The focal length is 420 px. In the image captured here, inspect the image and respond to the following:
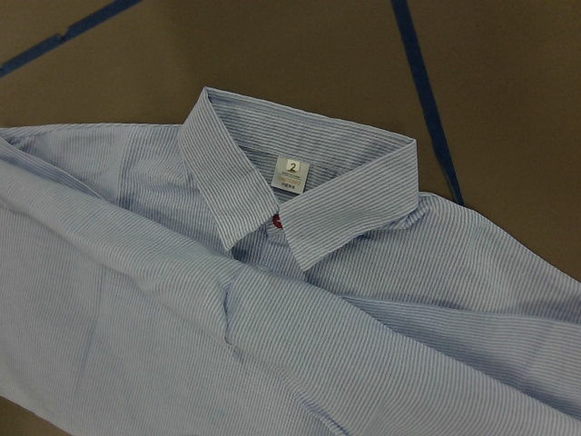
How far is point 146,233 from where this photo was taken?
0.330 meters

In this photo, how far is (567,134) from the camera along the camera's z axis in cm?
27.6

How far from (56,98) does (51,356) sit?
0.236m

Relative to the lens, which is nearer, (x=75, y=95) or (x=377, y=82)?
(x=377, y=82)

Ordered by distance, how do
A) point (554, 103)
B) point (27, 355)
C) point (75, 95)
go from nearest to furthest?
point (554, 103)
point (75, 95)
point (27, 355)

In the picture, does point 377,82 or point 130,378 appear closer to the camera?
point 377,82

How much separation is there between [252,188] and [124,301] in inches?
6.23

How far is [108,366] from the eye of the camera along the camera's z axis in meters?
0.380

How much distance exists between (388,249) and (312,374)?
0.106 m

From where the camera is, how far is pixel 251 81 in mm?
321

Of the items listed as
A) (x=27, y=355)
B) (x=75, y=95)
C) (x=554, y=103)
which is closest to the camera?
(x=554, y=103)

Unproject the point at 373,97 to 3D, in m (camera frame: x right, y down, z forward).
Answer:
(0.059, -0.086, 0.302)

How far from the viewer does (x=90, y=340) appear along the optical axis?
0.381 metres

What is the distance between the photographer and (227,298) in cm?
30.6

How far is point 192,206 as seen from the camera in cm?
34.5

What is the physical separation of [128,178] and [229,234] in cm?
10.8

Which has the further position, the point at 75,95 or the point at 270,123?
the point at 75,95

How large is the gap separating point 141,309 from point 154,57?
0.210m

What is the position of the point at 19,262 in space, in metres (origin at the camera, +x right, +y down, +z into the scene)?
(-0.258, 0.043, 0.397)

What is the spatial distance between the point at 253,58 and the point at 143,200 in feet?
0.486

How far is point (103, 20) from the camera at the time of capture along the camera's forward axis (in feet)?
1.106

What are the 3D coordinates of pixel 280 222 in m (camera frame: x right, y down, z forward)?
(-0.008, 0.005, 0.324)

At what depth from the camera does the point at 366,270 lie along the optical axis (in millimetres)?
318
